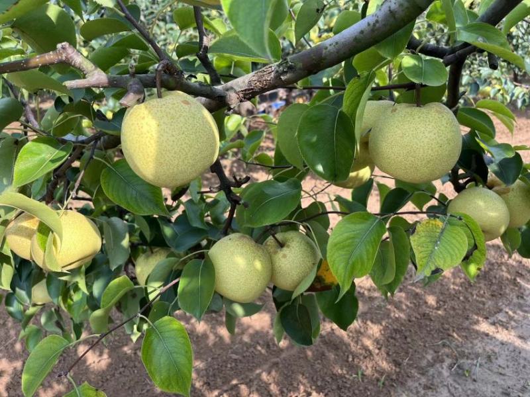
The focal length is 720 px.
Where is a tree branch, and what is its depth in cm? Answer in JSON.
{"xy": [205, 48], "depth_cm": 73.6}
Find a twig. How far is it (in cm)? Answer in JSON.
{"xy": [119, 326], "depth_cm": 77.0}
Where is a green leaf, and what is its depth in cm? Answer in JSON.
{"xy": [354, 247], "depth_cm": 68.9}
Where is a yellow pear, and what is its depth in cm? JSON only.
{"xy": [169, 139], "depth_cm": 63.6}
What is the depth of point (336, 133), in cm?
71.6
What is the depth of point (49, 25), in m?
0.728
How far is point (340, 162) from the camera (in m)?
0.714
